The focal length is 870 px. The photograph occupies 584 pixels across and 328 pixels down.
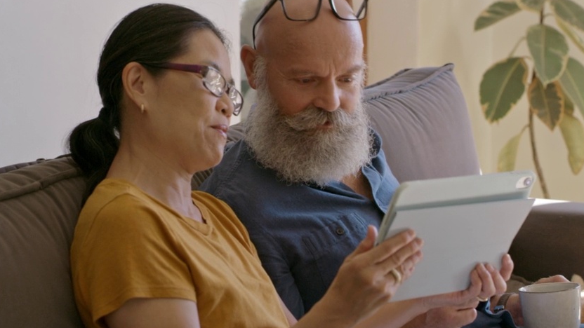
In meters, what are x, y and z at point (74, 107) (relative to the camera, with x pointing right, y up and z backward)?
(-0.47, 0.12, -1.92)

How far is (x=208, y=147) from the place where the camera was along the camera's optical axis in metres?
1.35

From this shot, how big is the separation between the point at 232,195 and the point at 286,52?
30 centimetres

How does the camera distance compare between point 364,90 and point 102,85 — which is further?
point 364,90

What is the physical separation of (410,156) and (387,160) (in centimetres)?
10

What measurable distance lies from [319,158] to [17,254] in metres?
0.64

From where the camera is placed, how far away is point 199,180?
1.67 meters

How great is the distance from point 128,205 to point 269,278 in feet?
1.05

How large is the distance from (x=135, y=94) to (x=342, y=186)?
1.80 feet

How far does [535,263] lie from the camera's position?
2271 mm

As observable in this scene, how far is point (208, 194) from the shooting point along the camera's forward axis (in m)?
1.55

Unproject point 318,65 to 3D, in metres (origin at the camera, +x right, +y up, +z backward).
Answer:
(0.05, 0.19, -1.68)

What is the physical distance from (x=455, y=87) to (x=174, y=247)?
151 cm

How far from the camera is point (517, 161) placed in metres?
4.22

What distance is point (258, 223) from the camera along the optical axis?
1.57m

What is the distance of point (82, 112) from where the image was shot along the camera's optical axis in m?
1.95

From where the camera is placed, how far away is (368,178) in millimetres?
1799

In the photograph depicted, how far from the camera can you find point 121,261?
1150mm

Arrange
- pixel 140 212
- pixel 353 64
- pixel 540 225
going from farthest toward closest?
pixel 540 225 > pixel 353 64 > pixel 140 212

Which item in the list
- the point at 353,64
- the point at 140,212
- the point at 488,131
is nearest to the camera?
the point at 140,212

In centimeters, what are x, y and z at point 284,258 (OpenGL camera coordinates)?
(-1, -17, -158)

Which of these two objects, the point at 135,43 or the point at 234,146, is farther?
the point at 234,146
